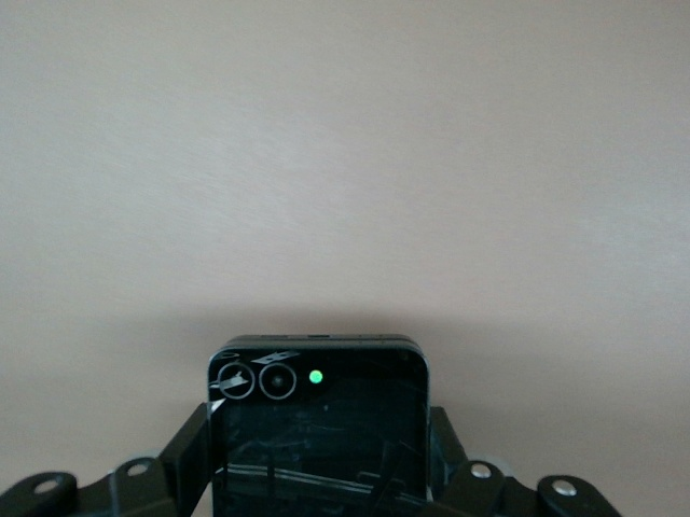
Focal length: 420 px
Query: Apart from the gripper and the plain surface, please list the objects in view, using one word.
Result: Phone
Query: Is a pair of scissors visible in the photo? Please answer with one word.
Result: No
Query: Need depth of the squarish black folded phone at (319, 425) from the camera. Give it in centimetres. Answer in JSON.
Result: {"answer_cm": 13.0}
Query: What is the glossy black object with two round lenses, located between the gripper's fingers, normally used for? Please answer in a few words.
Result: Making calls and taking photographs
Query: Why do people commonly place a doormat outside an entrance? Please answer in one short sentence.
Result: It allows people to wipe dirt from their shoes before entering.
